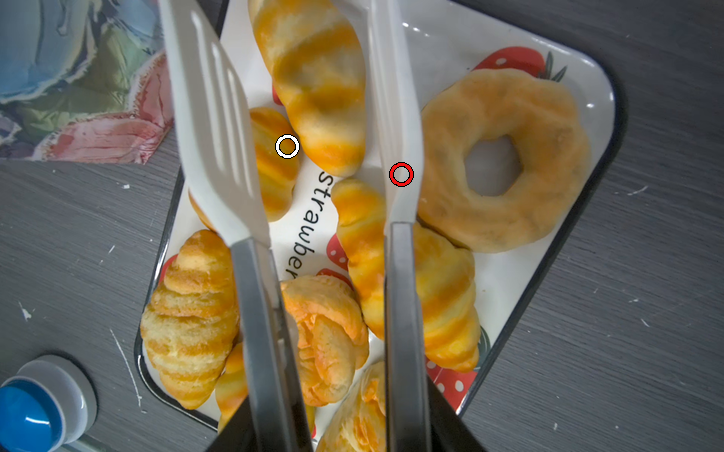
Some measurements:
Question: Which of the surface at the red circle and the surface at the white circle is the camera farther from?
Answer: the surface at the white circle

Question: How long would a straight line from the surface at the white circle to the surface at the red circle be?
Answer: 12.2 cm

